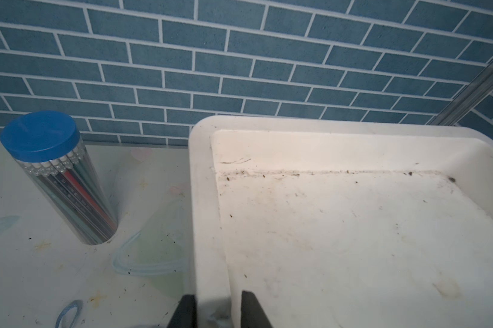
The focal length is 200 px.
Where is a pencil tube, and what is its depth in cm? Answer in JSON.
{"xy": [60, 176], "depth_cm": 23.3}
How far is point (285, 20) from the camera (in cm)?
36.5
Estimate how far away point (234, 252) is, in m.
0.117
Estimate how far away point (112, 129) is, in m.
0.504
